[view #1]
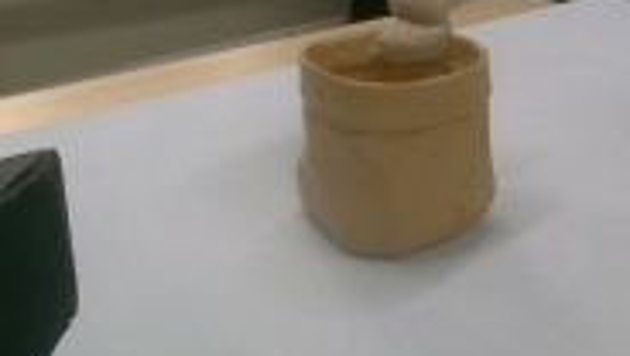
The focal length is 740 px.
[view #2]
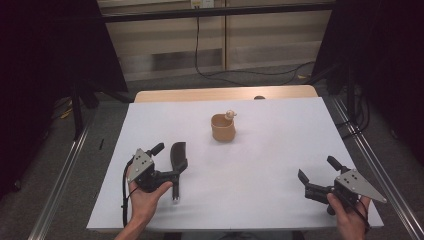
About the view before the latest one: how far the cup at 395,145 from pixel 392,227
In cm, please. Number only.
3.5
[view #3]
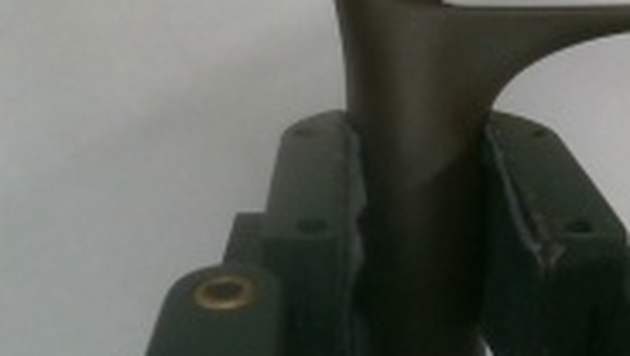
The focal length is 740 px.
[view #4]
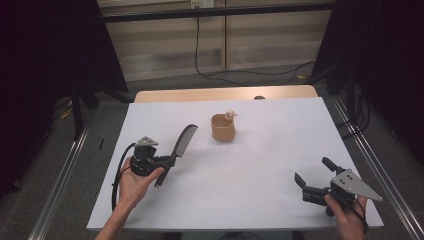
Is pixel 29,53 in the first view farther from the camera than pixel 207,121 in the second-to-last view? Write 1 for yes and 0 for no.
1
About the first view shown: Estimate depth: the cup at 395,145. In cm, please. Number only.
27.3
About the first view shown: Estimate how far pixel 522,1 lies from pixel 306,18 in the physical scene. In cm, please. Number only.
115.1
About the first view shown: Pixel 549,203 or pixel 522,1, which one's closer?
pixel 549,203
